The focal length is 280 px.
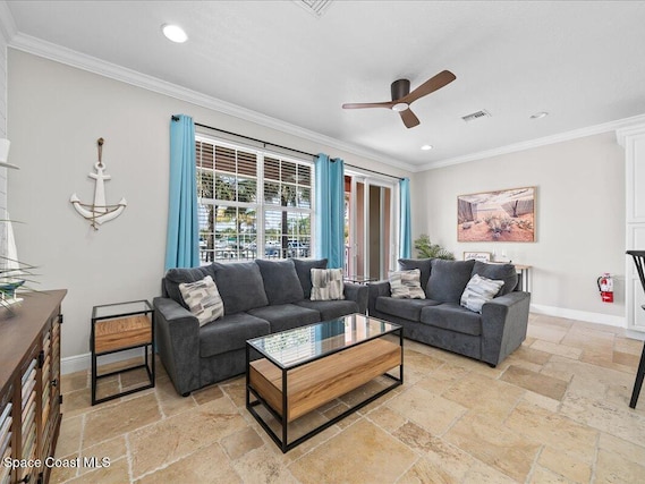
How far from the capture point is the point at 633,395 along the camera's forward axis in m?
1.99

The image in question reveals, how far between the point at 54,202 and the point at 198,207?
1.21 m

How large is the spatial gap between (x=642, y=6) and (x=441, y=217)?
3.96m

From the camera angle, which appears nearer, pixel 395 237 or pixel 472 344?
pixel 472 344

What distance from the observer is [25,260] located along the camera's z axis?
2.26m

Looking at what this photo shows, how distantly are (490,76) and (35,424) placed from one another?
3.98 meters

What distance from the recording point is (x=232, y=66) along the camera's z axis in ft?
8.55

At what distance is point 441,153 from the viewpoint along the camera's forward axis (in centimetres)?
522

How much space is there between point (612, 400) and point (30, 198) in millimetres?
4727

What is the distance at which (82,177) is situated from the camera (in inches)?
98.0

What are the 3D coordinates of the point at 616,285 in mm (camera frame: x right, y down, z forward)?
(3961, 583, 3881)

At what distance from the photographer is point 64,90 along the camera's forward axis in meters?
2.41

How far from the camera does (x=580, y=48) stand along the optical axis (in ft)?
7.72

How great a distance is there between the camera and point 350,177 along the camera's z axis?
519 centimetres

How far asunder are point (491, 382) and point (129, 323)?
2999 mm

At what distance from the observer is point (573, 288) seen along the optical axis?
4228 millimetres

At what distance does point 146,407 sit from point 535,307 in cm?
532

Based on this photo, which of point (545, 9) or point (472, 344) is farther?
point (472, 344)

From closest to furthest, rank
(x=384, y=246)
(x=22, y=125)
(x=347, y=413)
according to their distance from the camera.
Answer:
(x=347, y=413) < (x=22, y=125) < (x=384, y=246)

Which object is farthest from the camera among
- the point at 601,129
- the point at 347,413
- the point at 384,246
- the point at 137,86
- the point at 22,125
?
the point at 384,246

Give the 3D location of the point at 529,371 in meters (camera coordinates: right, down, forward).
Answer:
(1.84, 1.15, 2.55)

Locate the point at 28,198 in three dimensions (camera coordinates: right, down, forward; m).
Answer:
(-2.37, -0.35, 2.27)
